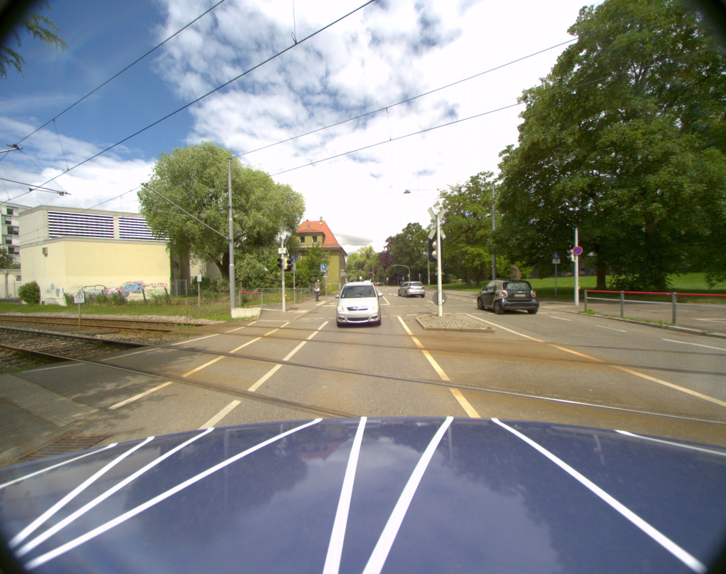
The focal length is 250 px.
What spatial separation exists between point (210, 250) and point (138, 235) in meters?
12.5

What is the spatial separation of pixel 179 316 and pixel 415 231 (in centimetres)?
6867

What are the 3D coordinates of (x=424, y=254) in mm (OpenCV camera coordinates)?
(16703, -9653, 70806)

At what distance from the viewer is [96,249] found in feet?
90.4

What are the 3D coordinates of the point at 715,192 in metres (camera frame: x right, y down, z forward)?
(14.69, -4.05, 10.66)

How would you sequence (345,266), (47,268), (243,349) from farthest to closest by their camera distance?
(345,266) → (47,268) → (243,349)

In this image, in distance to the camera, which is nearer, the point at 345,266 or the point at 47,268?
the point at 47,268

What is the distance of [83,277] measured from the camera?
89.1 ft

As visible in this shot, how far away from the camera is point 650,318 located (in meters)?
8.14

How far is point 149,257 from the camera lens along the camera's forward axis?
29.5 metres

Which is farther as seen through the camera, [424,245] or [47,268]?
[424,245]

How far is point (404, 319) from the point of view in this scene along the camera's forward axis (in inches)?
379

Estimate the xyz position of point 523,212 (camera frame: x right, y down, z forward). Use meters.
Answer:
(11.30, -5.44, 18.07)

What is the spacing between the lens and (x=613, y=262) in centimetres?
1890

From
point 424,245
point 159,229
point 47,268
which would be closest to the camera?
point 159,229

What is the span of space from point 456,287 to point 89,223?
1752 inches

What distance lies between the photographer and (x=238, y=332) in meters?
9.56

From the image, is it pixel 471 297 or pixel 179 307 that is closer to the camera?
pixel 471 297

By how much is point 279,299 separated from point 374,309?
12.3 metres

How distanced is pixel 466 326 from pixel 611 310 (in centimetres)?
708

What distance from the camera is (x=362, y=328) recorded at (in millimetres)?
8328

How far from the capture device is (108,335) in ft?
34.1

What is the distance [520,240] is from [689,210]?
7738 millimetres
